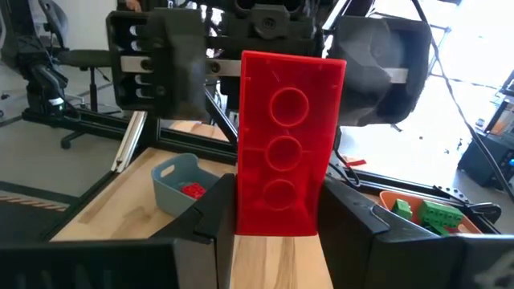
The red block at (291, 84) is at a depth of 0.079 m.
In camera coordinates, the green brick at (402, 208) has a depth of 0.433 m.
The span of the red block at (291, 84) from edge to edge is 0.030 m.
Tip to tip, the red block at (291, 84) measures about 0.061 m.
